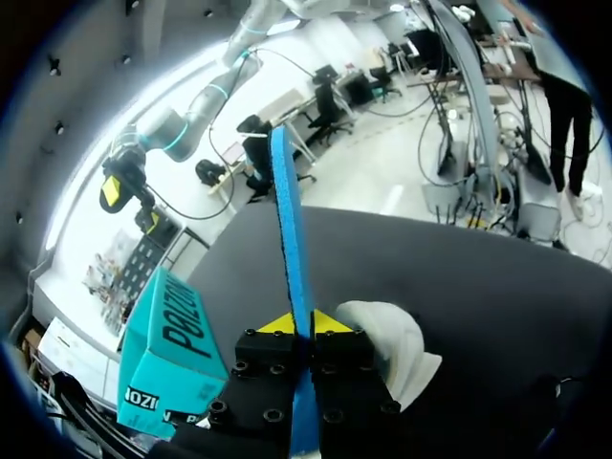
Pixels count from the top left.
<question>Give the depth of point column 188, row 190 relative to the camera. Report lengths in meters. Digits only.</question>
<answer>2.55</answer>
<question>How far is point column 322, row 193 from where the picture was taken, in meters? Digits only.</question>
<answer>2.10</answer>
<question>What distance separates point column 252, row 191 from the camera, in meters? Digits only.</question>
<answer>3.09</answer>
